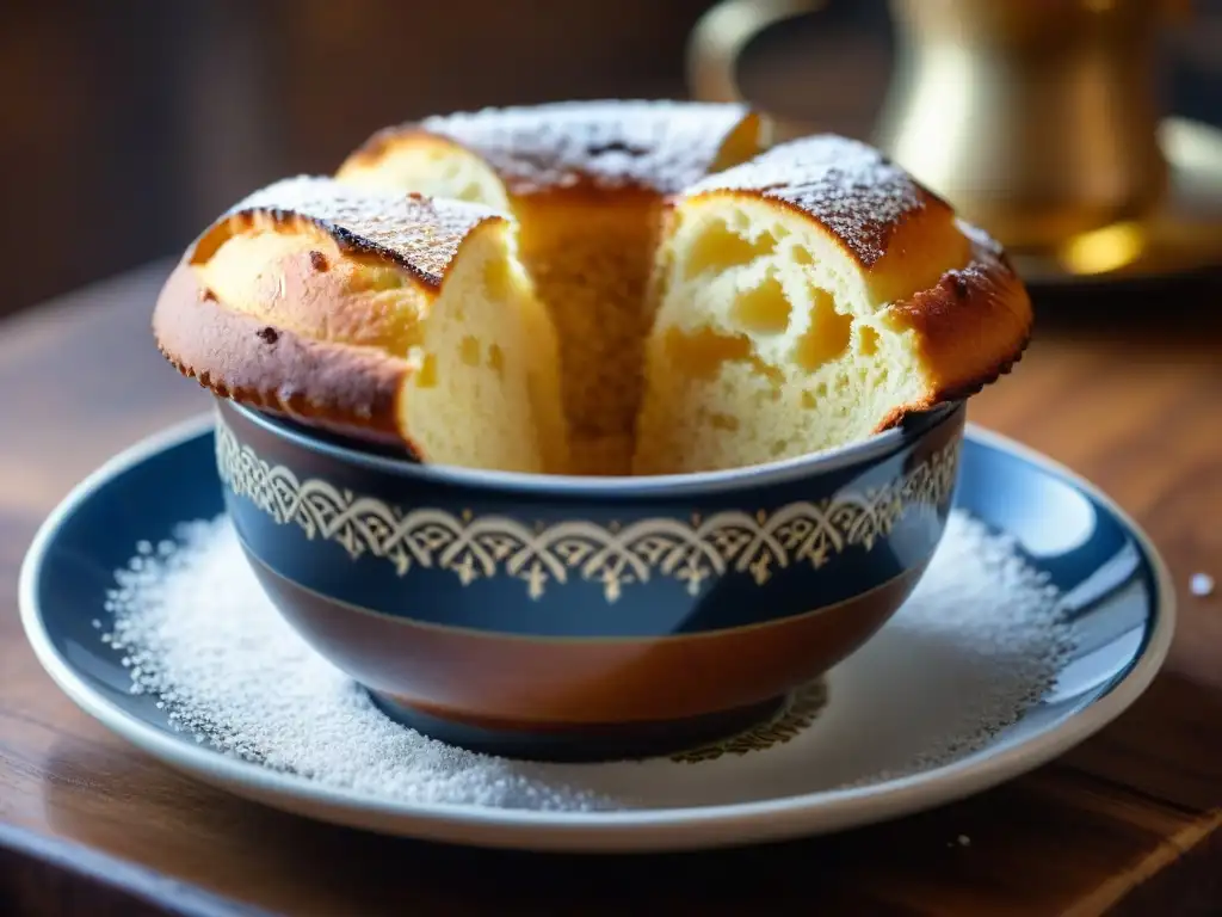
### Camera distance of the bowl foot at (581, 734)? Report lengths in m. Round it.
0.38 metres.

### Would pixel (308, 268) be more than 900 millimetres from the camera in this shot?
No.

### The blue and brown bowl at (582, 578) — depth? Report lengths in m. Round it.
0.36 metres.

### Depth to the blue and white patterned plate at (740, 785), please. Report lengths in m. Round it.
0.38 metres.

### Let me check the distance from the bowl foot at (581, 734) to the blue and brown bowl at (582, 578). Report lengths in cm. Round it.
3 centimetres.

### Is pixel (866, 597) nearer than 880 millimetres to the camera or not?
Yes.

